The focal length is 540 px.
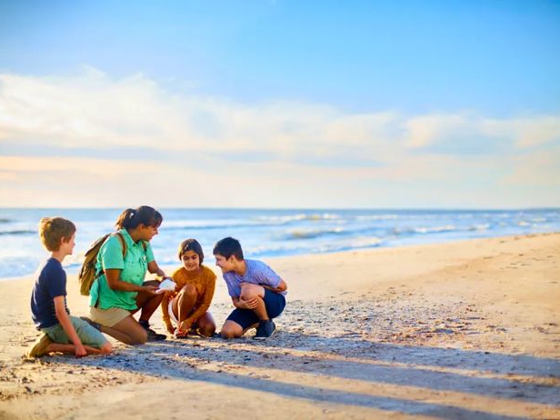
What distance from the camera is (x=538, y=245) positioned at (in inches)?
578

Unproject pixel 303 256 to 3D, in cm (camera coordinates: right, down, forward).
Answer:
(64, 130, 1507)

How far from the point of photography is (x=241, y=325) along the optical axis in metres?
5.74

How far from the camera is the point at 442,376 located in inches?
160

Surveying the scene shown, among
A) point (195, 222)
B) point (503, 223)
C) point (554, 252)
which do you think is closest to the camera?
point (554, 252)

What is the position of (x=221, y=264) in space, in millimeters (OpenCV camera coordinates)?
(-602, 556, 5555)

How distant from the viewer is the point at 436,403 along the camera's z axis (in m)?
3.52

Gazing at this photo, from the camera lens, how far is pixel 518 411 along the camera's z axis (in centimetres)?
335

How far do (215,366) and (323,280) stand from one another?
5.81 metres

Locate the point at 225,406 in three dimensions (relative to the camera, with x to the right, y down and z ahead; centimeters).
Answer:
(-36, 129, 353)

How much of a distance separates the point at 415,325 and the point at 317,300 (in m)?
2.25

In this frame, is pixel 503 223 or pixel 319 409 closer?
pixel 319 409

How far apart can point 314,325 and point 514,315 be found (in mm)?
2272

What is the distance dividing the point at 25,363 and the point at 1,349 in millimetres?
752

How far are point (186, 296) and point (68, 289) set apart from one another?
488cm

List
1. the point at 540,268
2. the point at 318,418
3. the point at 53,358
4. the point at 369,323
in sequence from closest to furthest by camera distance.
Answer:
the point at 318,418, the point at 53,358, the point at 369,323, the point at 540,268

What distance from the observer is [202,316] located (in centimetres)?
585

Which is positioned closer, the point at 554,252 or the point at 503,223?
the point at 554,252

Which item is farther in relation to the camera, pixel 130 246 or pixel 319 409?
pixel 130 246

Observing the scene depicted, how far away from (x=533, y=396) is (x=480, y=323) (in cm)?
241

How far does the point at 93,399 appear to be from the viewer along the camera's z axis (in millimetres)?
3691

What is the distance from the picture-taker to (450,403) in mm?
3515

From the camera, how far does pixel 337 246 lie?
1972 cm
